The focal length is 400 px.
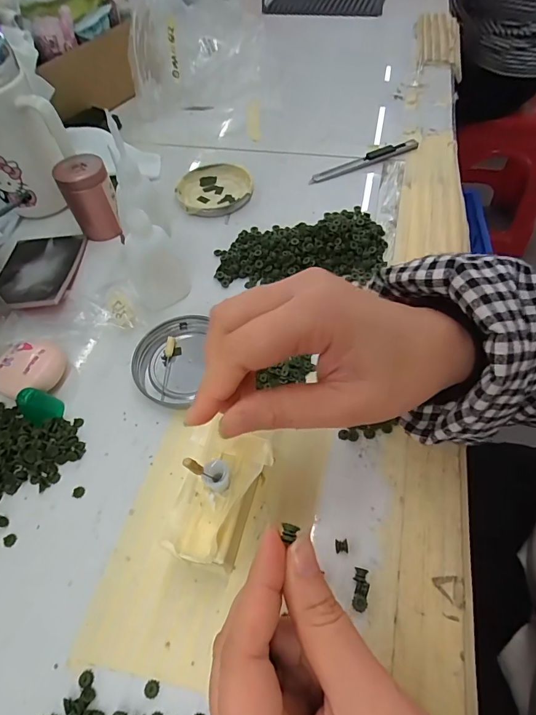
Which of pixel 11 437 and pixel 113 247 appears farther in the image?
pixel 113 247

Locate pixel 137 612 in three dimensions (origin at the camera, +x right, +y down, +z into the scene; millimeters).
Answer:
(-71, 138, 214)

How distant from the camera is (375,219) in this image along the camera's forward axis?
38.6 cm

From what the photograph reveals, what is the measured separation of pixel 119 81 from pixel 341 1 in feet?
1.57

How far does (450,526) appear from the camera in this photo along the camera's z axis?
0.23 meters

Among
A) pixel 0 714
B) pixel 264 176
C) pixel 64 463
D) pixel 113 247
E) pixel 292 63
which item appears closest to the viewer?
pixel 0 714

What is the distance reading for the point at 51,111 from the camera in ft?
1.15

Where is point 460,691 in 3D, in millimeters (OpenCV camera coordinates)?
(92, 160, 189)

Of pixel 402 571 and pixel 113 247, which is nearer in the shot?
pixel 402 571

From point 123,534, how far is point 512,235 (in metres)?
1.56

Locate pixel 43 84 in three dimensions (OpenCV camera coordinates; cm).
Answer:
(-24.4, -29.5, 43.5)

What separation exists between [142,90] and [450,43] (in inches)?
18.19

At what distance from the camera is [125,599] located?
21.8cm

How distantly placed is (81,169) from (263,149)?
8.38 inches

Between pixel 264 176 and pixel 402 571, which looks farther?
pixel 264 176

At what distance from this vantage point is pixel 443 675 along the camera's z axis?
193 millimetres

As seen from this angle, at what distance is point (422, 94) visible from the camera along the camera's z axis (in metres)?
0.53

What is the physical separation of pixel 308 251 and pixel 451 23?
22.97 inches

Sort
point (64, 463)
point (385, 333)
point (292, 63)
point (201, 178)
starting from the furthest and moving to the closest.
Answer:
1. point (292, 63)
2. point (201, 178)
3. point (64, 463)
4. point (385, 333)

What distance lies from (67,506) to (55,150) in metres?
0.32

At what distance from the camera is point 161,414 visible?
0.921 ft

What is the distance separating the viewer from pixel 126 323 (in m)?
0.32

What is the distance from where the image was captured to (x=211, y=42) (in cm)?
53.8
